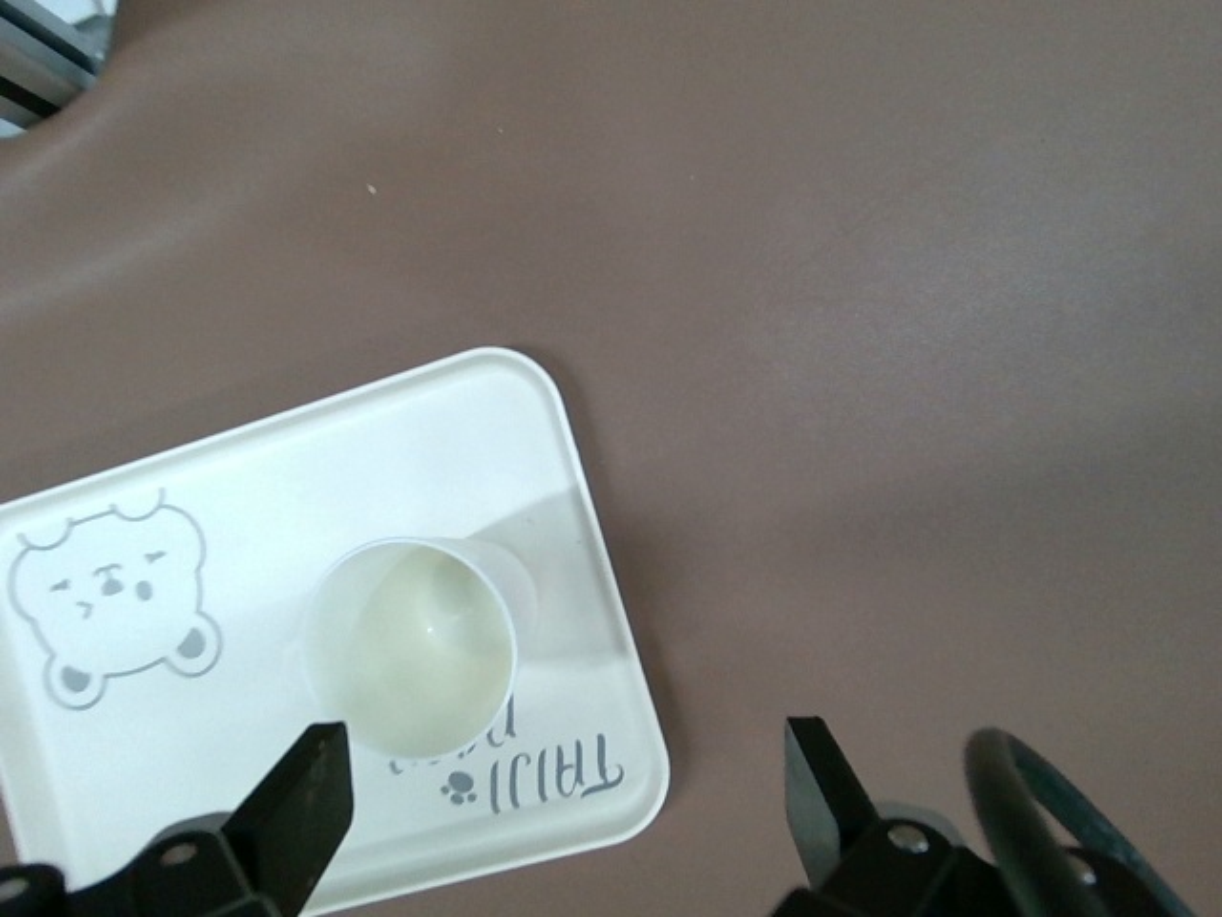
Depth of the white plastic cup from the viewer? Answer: It's about 31.8 cm away.
